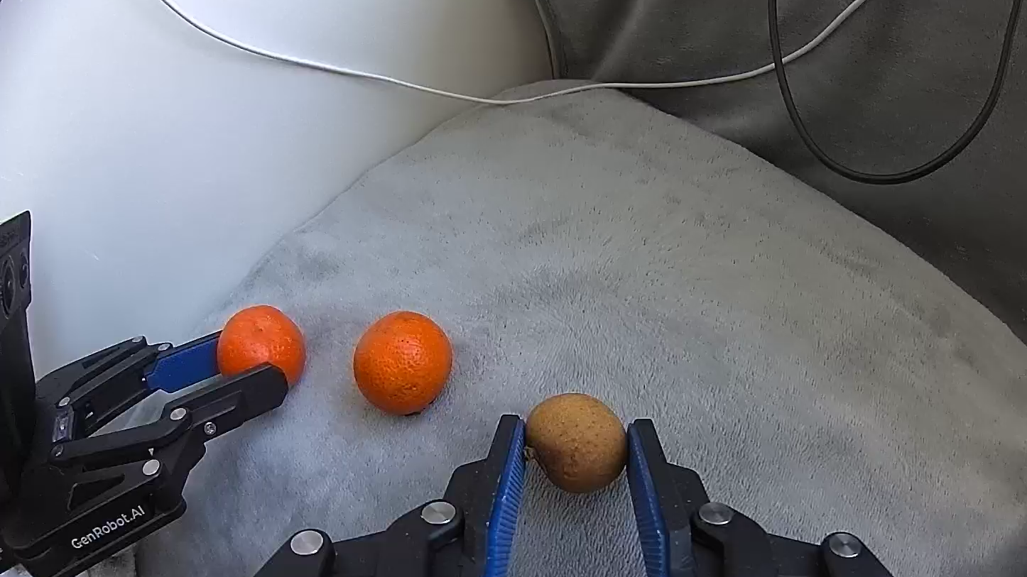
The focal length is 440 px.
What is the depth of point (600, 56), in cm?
25.3
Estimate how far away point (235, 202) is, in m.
0.187
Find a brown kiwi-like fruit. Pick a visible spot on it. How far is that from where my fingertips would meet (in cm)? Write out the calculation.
Where the fingertips would meet: at (574, 440), depth ≈ 12.9 cm
Brown kiwi-like fruit: at (577, 452), depth ≈ 11.1 cm
Ahead = object depth - fingertip depth = 11.1 - 12.9 = -1.8 cm
Right of the fingertips ≈ 0.1 cm
Down from the fingertips ≈ -0.2 cm
Distance = sqrt(ahead^2 + right^2 + down^2) = sqrt((-1.8)^2 + 0.1^2 + (-0.2)^2) = 1.8 cm
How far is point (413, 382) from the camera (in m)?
0.135
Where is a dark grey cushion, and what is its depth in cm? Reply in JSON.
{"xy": [817, 14], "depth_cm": 13.7}
